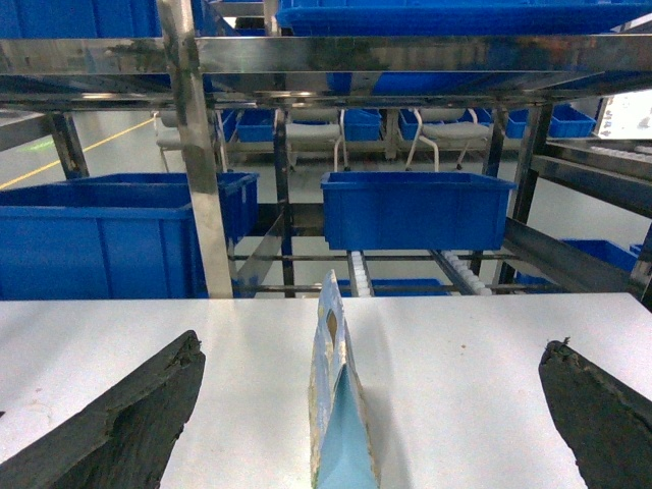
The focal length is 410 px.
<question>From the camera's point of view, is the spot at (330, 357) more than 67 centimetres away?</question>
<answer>No</answer>
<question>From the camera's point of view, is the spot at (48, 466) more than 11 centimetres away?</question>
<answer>No</answer>
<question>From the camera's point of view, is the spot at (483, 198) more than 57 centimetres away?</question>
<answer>Yes</answer>
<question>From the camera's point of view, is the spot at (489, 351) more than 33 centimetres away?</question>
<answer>Yes</answer>
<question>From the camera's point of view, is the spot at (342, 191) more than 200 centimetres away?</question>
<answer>No</answer>
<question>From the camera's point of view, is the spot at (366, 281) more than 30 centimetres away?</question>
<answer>Yes</answer>
